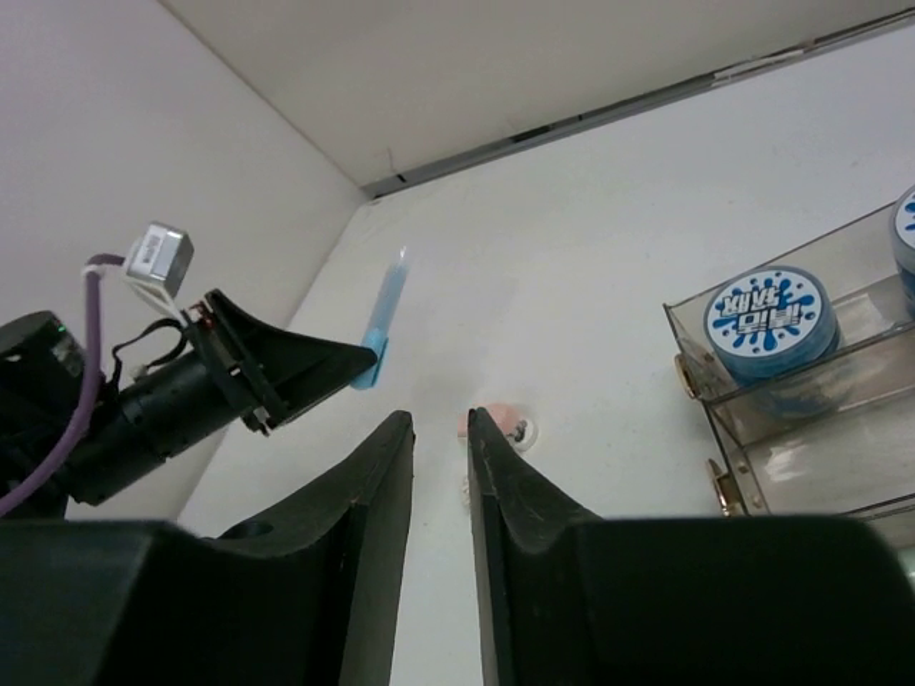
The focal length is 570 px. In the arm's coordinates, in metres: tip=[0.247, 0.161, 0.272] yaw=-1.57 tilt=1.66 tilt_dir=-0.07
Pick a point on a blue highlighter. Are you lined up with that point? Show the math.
Blue highlighter: at (392, 286)
Where the gripper would land if lowered vertically: (748, 665)
Offset right in the image: about -0.134 m
Offset up in the image: about 0.264 m
Image right, in the arm's axes = (cos(yaw), sin(yaw)) = (cos(-1.57), sin(-1.57)) = (0.001, -1.000)
Image up, in the arm's axes = (-sin(yaw), cos(yaw)) = (1.000, 0.001)
Move = offset right * image right + offset up * image up = -0.134 * (0.001, -1.000) + 0.264 * (1.000, 0.001) = (0.264, 0.134) m
Goal = tip + move = (0.247, 0.161) + (0.264, 0.134) = (0.511, 0.295) m
Distance to move = sqrt(0.264^2 + 0.134^2) = 0.296 m
Lined up (within 0.02 m)? 0.296 >= 0.02, so no
